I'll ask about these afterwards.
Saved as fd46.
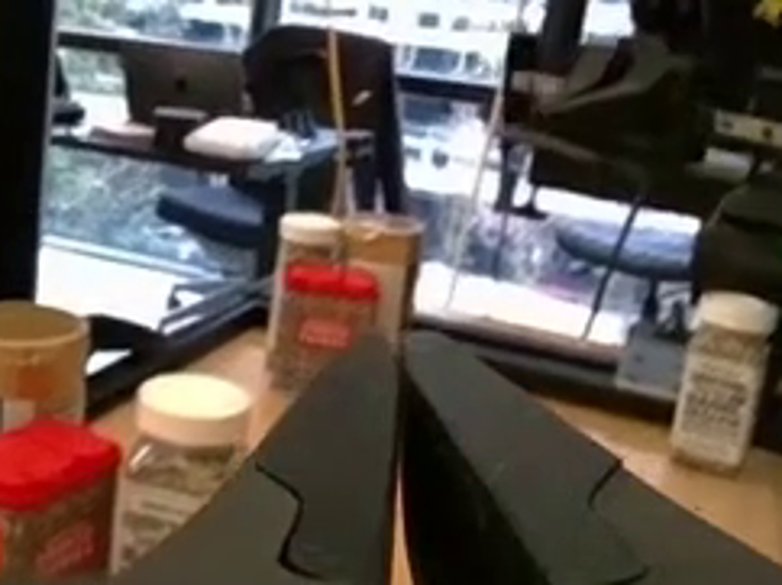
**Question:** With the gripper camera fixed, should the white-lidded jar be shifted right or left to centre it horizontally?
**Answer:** Left.

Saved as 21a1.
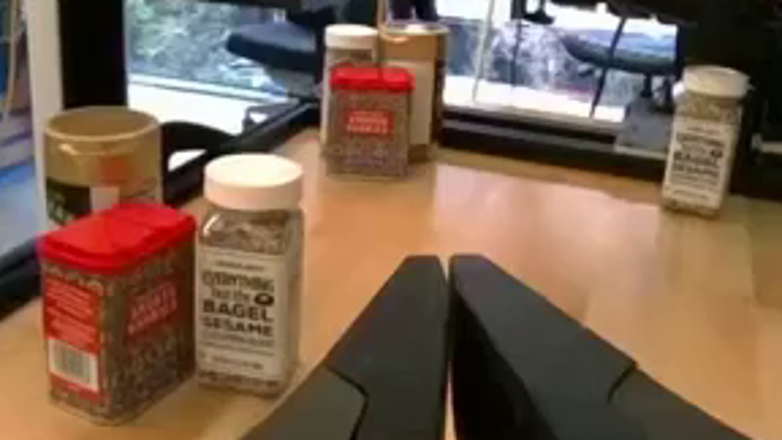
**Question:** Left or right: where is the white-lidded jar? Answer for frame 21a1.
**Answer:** Left.

